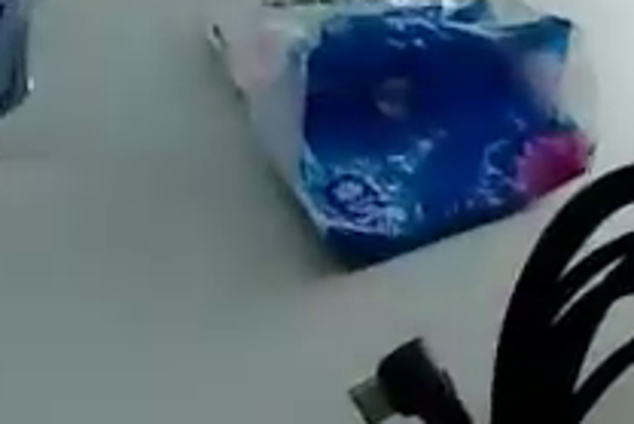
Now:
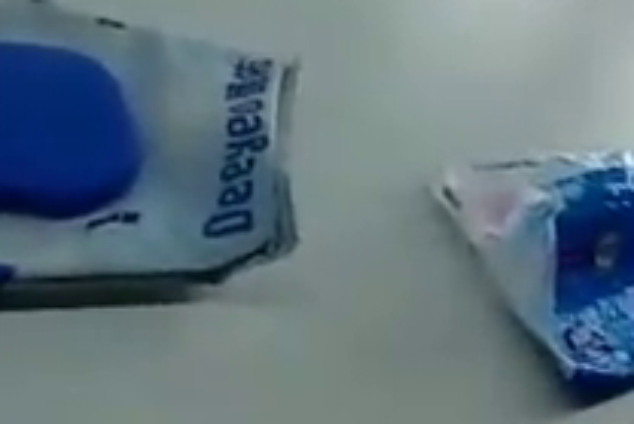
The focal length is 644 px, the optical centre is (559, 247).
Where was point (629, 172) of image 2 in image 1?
[444, 12]
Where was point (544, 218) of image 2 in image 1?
[299, 56]
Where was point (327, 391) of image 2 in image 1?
[59, 257]
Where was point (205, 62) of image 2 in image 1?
out of view
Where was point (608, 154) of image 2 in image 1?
out of view
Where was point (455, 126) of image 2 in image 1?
out of view
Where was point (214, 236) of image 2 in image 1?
out of view
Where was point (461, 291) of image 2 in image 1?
[221, 140]
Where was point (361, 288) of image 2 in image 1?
[110, 140]
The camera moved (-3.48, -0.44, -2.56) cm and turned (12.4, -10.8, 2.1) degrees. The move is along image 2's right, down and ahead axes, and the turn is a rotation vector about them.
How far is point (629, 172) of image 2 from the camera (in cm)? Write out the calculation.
Same point in image 1: (444, 12)
Lens distortion: too large to triangulate
Estimated depth: about 30.9 cm
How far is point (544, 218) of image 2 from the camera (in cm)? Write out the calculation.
Same point in image 1: (299, 56)
Lens distortion: too large to triangulate
Estimated depth: about 20.4 cm
